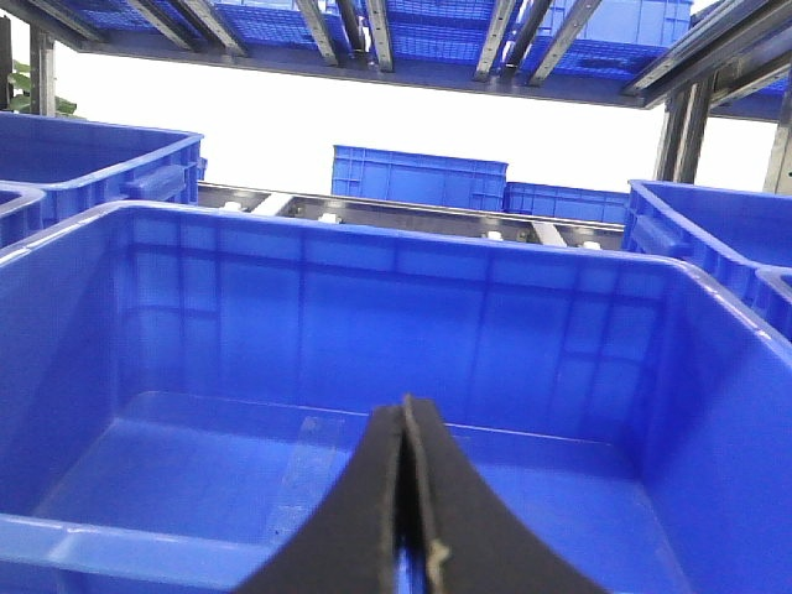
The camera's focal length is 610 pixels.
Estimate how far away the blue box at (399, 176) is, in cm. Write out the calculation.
Real size ≈ 42.4 cm
Endpoints: (333, 169), (504, 187)
Apparent size = √((504 - 333)² + (187 - 169)²) = 172 px
Depth = focal length × real size / apparent size = 610 × 42.4 / 172 = 150.4 cm
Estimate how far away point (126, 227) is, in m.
0.45
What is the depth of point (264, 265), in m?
0.46
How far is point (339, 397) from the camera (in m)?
0.50
